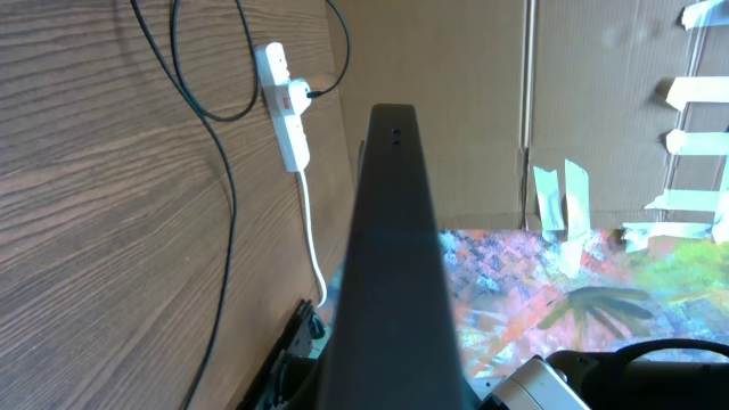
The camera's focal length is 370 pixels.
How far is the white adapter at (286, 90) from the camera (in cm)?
59.9
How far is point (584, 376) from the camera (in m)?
0.216
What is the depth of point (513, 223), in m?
0.948
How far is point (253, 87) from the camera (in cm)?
54.7
